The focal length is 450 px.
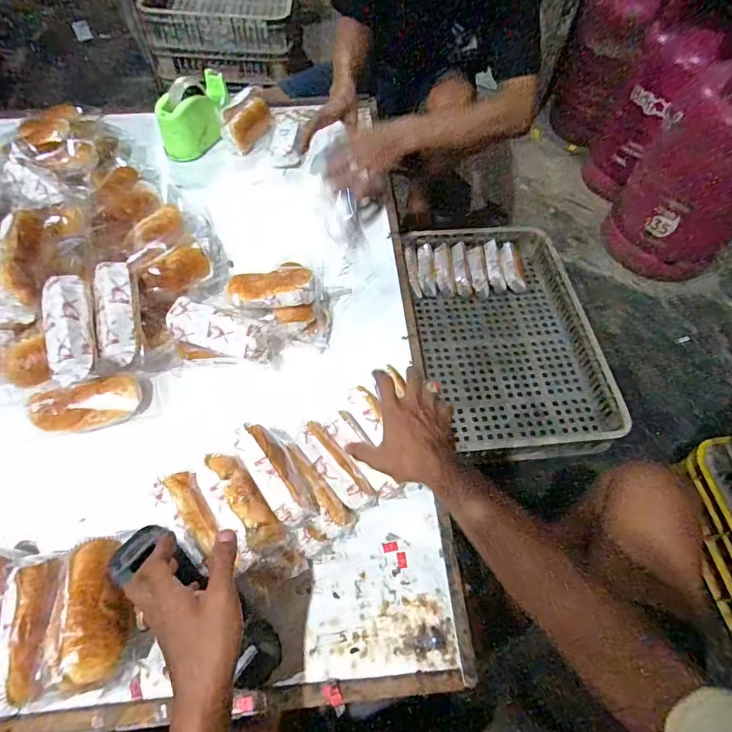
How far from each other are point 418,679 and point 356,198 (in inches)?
30.05

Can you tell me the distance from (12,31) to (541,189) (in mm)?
2054

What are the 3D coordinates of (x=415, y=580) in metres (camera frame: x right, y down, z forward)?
(0.065, 0.284, 0.597)

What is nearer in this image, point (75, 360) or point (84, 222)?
point (75, 360)

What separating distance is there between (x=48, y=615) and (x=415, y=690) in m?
0.434

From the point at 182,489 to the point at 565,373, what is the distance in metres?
0.888

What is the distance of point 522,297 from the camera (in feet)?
3.833

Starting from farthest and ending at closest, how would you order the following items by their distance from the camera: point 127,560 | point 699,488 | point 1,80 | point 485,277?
point 1,80, point 485,277, point 699,488, point 127,560

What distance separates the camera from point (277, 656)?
0.539m

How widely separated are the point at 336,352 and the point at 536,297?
0.677 meters

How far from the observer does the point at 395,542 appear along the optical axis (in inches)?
24.43

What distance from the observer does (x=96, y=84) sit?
6.330ft

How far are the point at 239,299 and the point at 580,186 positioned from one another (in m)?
1.253

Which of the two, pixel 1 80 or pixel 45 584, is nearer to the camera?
pixel 45 584

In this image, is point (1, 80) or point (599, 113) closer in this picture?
point (599, 113)

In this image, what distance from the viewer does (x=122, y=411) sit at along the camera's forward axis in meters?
0.657

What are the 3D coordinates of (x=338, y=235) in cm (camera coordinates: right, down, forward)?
(-5.2, -24.8, 85.7)

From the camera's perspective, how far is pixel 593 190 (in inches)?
55.84

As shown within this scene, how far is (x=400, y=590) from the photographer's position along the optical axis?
1.934ft

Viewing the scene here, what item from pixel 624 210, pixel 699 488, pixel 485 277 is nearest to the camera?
pixel 699 488

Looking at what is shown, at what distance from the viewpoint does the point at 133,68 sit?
6.413 feet

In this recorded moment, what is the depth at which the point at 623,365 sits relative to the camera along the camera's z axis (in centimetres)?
114.0

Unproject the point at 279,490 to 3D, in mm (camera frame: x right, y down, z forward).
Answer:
(-100, 143, 520)
